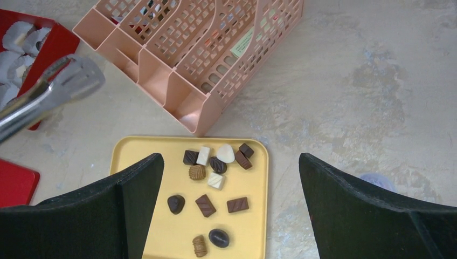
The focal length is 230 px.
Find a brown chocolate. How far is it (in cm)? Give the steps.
Location: (240, 158)
Edge pixels: (236, 153), (249, 168)
Apparent size = √((249 − 236)² + (168 − 153)²) = 20 px
Real size ≈ 3.3 cm
Distance from the camera = focal length × real size / apparent size = 230 × 3.3 / 20 = 38.0 cm
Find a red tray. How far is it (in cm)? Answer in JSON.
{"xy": [61, 44], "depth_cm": 52.4}
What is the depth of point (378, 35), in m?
0.429
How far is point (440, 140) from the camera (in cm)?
37.0
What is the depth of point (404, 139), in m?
0.380
